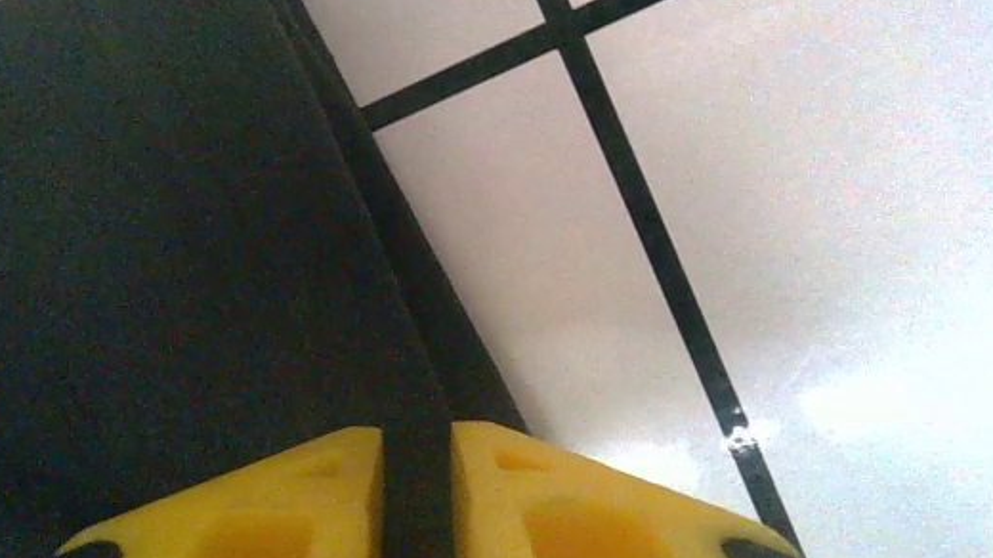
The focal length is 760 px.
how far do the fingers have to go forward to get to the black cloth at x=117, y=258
0.021 meters.
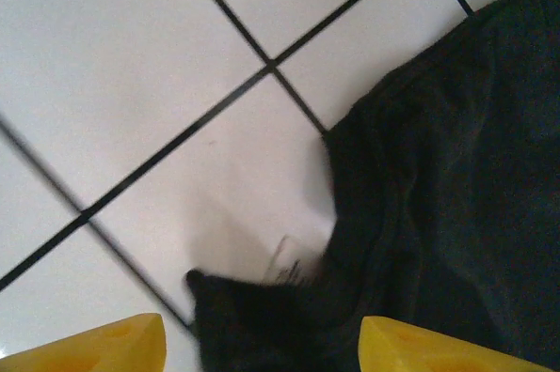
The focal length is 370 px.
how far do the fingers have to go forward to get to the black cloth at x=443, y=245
0.081 meters.
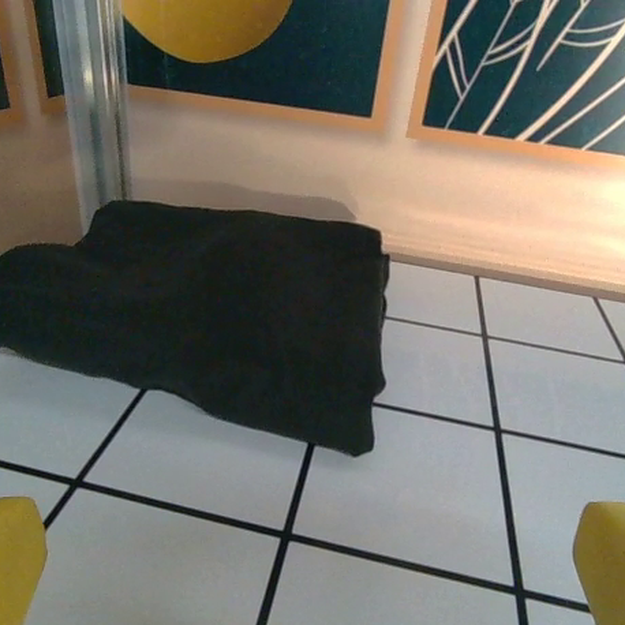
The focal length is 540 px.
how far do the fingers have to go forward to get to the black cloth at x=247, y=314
0.207 meters.
